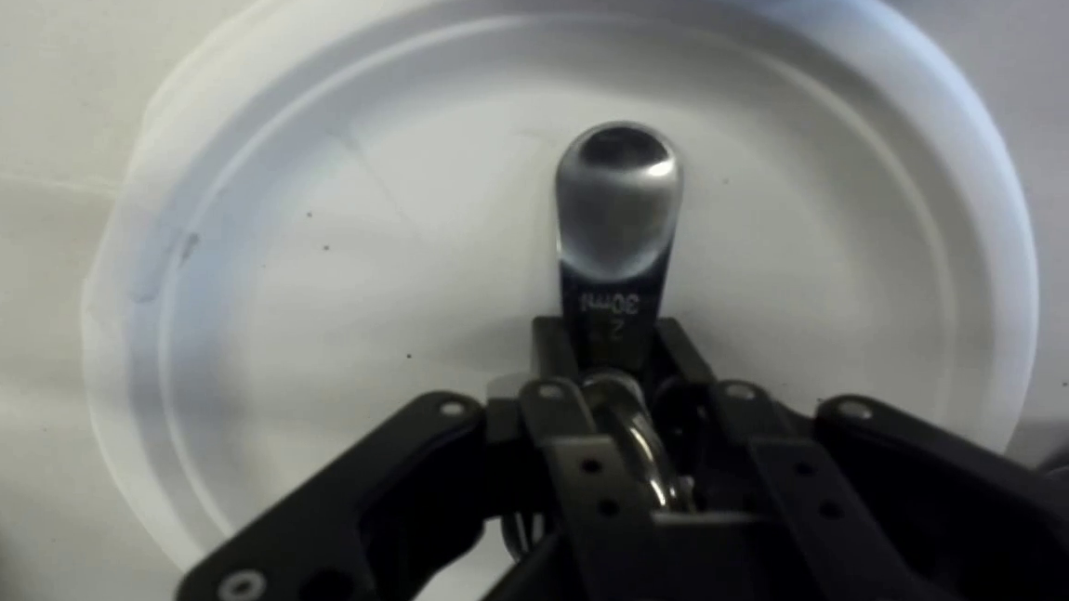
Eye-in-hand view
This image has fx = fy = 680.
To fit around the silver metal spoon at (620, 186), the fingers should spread 2.6 cm.
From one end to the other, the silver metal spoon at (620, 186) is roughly 5.7 cm.
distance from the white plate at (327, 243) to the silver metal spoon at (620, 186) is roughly 7.0 cm
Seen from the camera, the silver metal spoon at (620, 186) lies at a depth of 15.1 cm.
